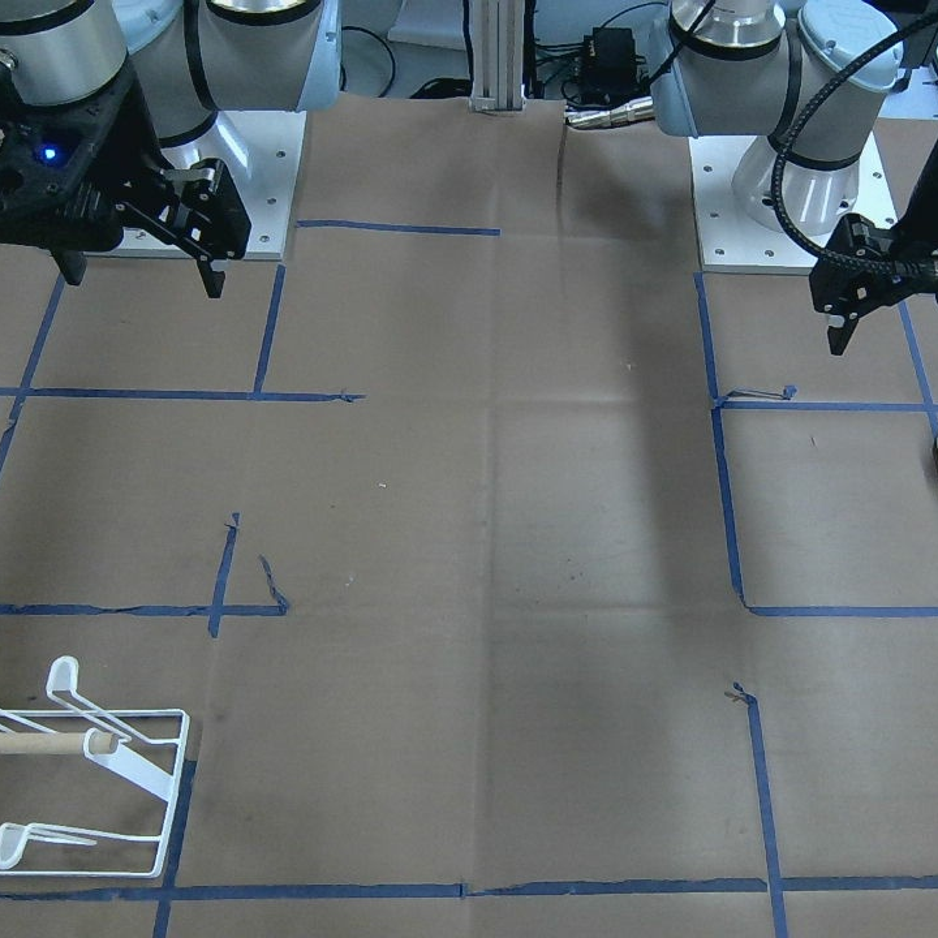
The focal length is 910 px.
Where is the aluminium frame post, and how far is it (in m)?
(497, 26), 1.090 m
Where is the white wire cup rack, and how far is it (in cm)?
(57, 816), 74.7 cm
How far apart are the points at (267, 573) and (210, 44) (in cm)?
53.2
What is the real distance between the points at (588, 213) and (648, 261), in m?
0.10
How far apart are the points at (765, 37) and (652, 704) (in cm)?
65.6
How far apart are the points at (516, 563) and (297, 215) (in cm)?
52.7
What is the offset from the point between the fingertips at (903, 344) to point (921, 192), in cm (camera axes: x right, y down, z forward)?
-3.1, -6.9, -10.9
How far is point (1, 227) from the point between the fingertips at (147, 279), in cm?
17.4
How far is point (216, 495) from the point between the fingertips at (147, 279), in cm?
33.0
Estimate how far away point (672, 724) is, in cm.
80.8
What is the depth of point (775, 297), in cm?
106.2
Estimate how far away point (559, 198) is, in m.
1.12
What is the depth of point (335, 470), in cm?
92.8
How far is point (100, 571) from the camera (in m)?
0.86
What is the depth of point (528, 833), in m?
0.76
